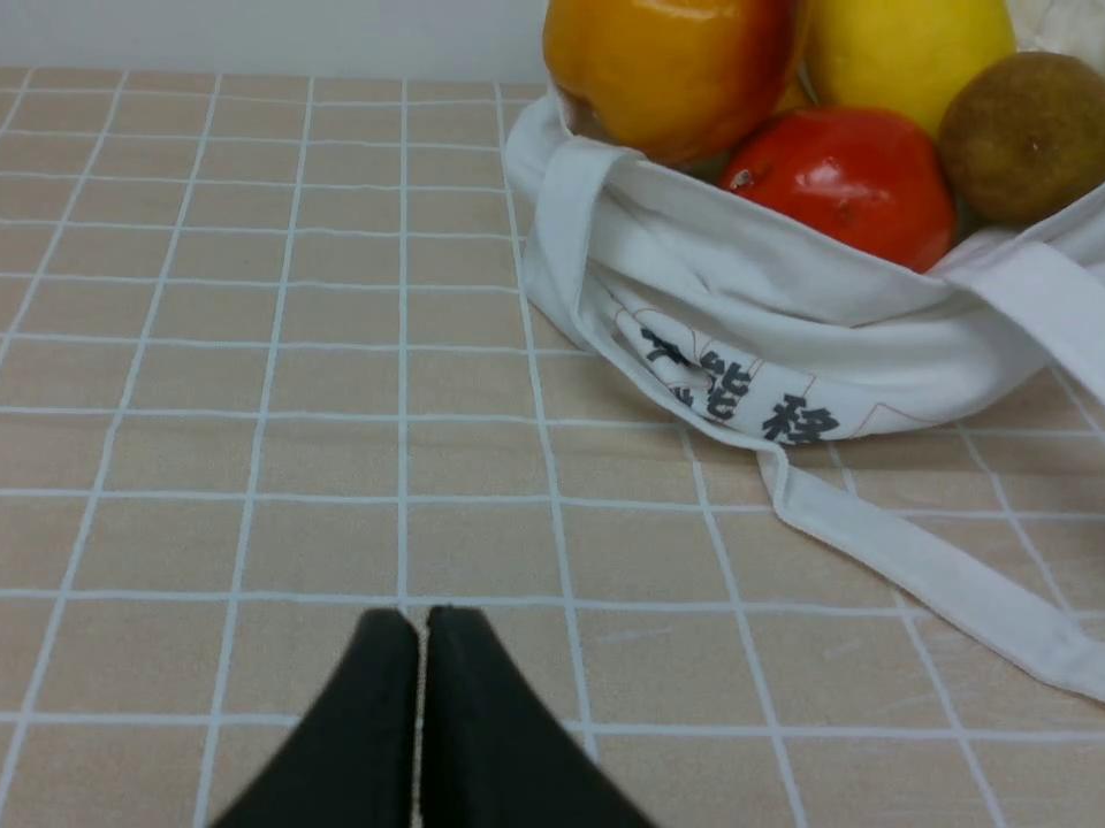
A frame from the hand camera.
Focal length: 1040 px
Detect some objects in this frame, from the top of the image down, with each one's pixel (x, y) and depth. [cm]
1. yellow fruit: [912, 59], 33.9 cm
2. orange bell pepper: [678, 83], 31.9 cm
3. red tomato: [873, 182], 31.4 cm

